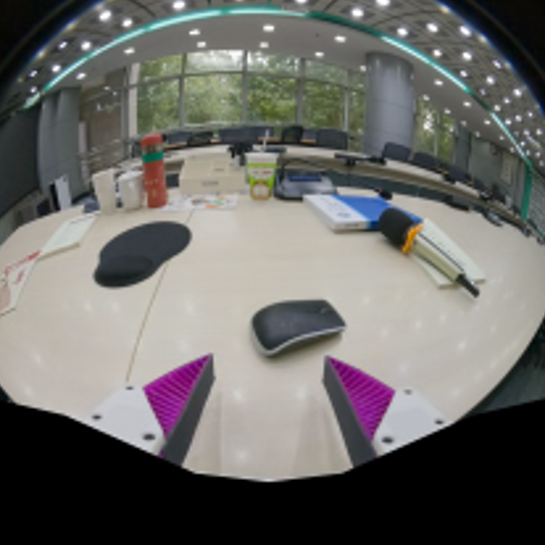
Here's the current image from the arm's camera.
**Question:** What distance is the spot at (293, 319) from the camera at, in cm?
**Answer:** 24.6 centimeters from the camera.

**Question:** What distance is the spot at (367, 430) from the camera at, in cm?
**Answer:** 7.4 centimeters from the camera.

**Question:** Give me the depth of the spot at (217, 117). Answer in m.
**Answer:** That's 4.102 meters.

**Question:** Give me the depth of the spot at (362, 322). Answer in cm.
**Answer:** It's 27.7 centimeters away.

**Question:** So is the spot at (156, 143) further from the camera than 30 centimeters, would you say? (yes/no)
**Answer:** Yes

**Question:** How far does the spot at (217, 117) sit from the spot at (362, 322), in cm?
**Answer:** About 533.1 centimeters.

